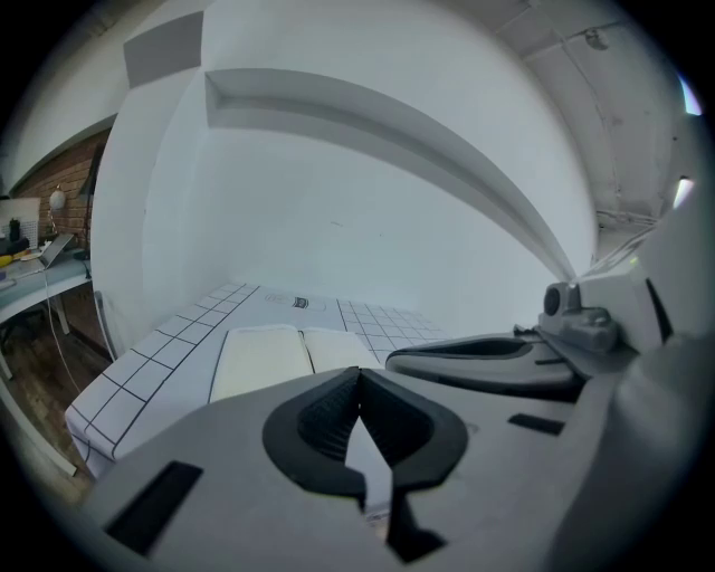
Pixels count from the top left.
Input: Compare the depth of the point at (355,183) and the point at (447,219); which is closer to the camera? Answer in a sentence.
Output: In the comparison between the point at (355,183) and the point at (447,219), the closer to the camera is the point at (355,183).
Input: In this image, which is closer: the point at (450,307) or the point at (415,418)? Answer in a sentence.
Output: Comparing the point at (450,307) with the point at (415,418), the nearer to the camera is the point at (415,418).
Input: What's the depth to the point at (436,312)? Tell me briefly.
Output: The point at (436,312) sits 81.2 centimetres from the camera.
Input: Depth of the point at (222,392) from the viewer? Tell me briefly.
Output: The point at (222,392) is at a depth of 16.8 centimetres.
